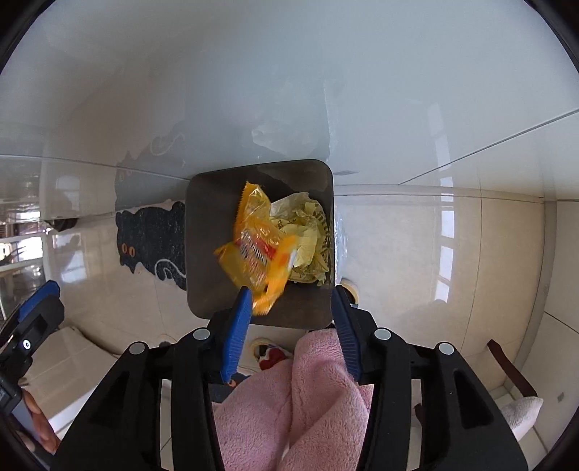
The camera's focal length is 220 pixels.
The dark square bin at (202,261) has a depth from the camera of 0.303 m.
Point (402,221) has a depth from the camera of 0.570 m.
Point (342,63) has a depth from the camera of 0.071 m.
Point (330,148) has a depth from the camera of 0.205 m.
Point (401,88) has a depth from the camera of 0.084 m.
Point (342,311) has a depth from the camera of 0.098 m.
